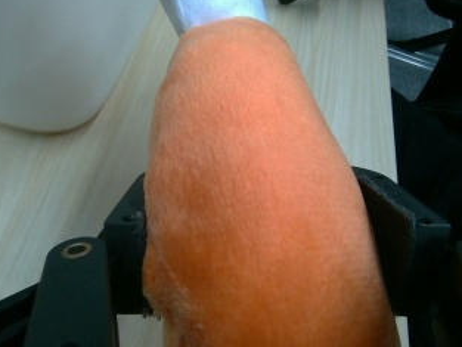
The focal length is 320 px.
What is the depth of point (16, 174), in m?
0.17
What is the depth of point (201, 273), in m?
0.06
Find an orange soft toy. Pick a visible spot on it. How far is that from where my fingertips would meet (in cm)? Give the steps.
Where the fingertips would meet: pixel (259, 191), depth: about 11.4 cm
Orange soft toy: pixel (260, 270), depth: about 6.1 cm
Forward = object depth - fingertip depth = 6.1 - 11.4 = -5.3 cm
Right of the fingertips: about -0.4 cm
Down from the fingertips: about 1.2 cm
Distance = sqrt(forward^2 + right^2 + down^2) = sqrt((-5.3)^2 + (-0.4)^2 + 1.2^2) = 5.4 cm
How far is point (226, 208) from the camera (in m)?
0.06
